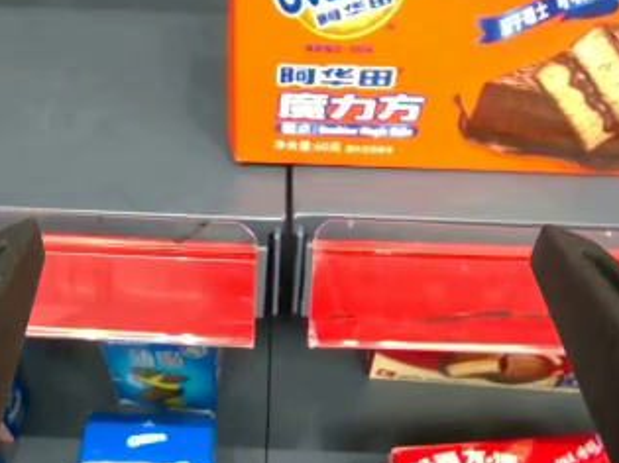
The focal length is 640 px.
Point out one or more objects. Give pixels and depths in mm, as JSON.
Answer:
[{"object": "orange chocolate-bar box", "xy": [507, 38], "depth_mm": 204}]

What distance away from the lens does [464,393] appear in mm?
629

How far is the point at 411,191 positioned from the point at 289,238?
1.87 inches

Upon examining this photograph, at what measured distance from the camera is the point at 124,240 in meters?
0.217

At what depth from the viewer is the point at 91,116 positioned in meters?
0.255

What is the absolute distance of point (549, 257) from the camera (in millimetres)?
123

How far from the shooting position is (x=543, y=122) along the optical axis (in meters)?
0.228

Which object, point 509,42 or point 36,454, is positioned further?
point 36,454

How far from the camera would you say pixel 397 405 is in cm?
61.7

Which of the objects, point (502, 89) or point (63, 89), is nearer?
point (502, 89)

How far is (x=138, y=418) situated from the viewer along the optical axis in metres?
0.459

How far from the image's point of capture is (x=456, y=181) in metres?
0.241

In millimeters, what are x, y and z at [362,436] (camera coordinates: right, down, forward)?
(48, 191, 594)

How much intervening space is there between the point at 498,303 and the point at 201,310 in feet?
0.340

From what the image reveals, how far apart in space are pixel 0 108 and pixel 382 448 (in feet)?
1.506

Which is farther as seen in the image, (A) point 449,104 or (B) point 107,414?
(B) point 107,414

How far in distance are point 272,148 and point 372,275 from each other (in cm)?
5.8

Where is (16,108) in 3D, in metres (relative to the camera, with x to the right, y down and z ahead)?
(-0.121, -0.051, 0.256)
